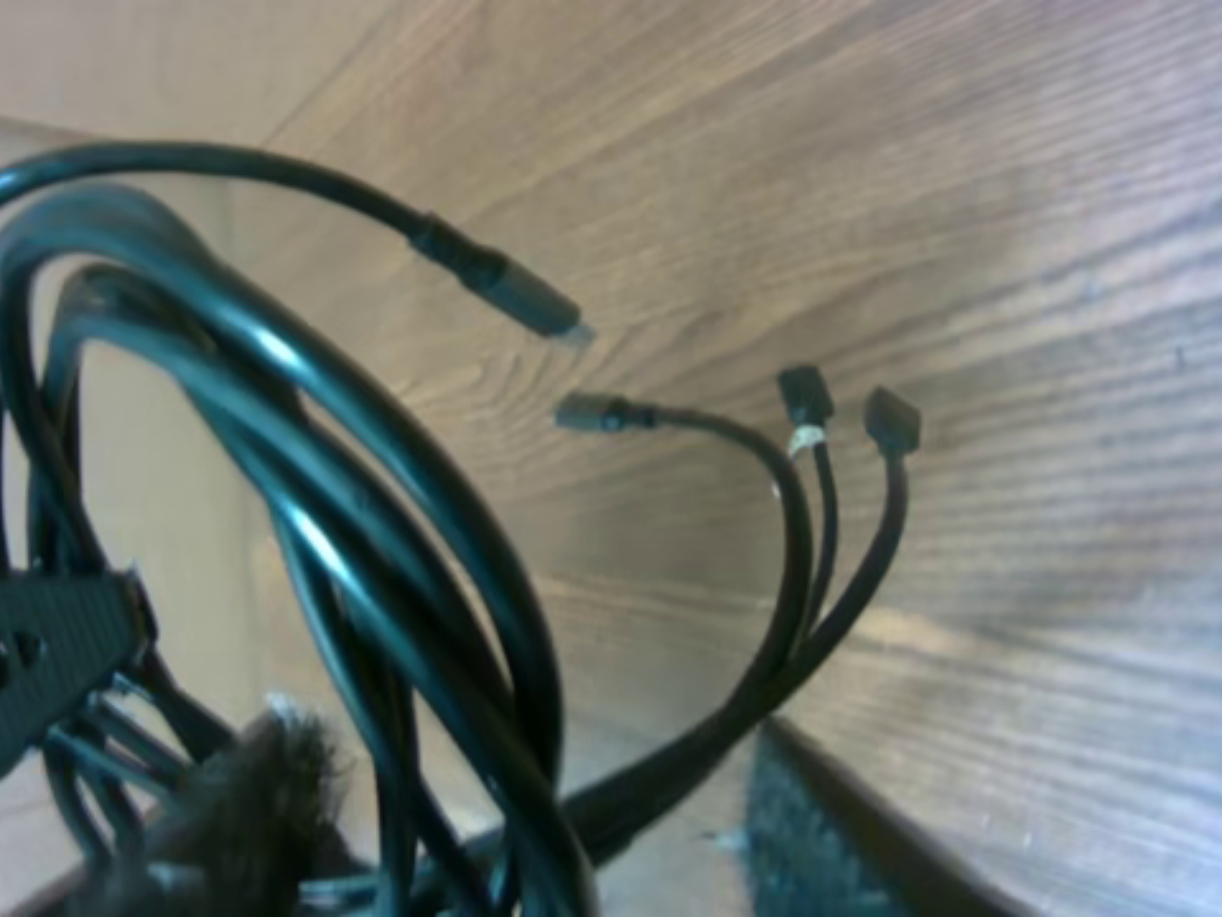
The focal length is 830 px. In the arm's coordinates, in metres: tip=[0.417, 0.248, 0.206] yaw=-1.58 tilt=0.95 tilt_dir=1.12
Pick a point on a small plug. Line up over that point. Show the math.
Small plug: pixel (589, 411)
Going straight down, the gripper lands at: (1157, 551)
Offset right in the image ~ -0.244 m
Offset up in the image ~ 0.035 m
Image right, in the arm's axes = (cos(yaw), sin(yaw)) = (cos(-1.58), sin(-1.58)) = (-0.009, -1.000)
Image up, in the arm's axes = (-sin(yaw), cos(yaw)) = (1.000, -0.009)
Move = offset right * image right + offset up * image up = -0.244 * (-0.009, -1.000) + 0.035 * (1.000, -0.009) = (0.037, 0.244) m
Goal = tip + move = (0.417, 0.248) + (0.037, 0.244) = (0.454, 0.492) m
Length of the move = sqrt(0.037**2 + 0.244**2) = 0.247 m
Lined up before the move (within 0.02 m)? 0.247 >= 0.02, so no
